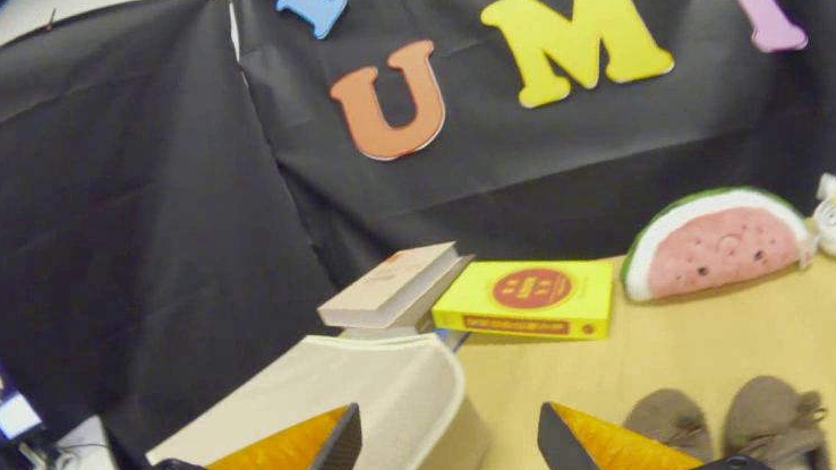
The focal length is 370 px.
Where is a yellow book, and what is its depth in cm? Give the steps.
Location: (544, 299)
Edges: (437, 300), (610, 300)
Apparent size = 610 - 437 = 173 px
True size ≈ 25.7 cm
Distance from the camera = focal length × true size / apparent size = 370 × 25.7 / 173 = 55.0 cm
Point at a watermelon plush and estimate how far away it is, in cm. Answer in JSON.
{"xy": [725, 237], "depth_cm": 41.2}
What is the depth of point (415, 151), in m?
0.911
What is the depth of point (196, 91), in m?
0.879
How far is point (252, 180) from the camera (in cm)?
102.2
